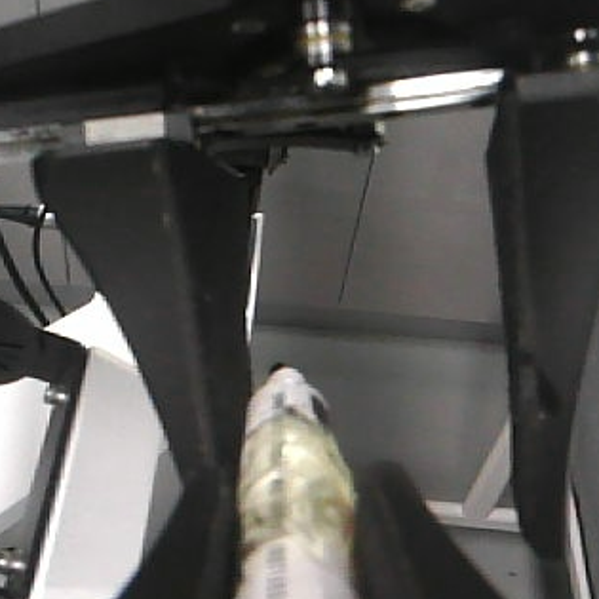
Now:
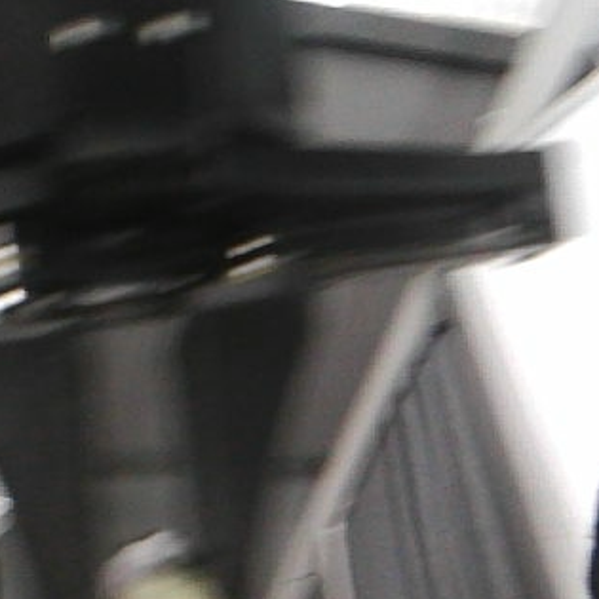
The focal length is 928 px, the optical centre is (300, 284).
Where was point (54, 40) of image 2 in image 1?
moved
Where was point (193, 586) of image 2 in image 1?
moved
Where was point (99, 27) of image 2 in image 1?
moved
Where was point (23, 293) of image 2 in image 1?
moved
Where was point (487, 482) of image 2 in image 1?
out of view
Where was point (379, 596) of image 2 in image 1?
out of view
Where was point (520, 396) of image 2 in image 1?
out of view
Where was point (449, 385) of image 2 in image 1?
out of view
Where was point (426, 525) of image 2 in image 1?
out of view
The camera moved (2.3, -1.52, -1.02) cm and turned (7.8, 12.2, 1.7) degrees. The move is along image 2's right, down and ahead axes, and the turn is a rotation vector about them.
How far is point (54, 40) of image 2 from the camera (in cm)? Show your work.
Same point in image 1: it moved, so can't triangulate
Estimated depth ≈ 12.5 cm
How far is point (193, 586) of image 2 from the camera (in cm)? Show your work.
Same point in image 1: it moved, so can't triangulate
Estimated depth ≈ 14.4 cm
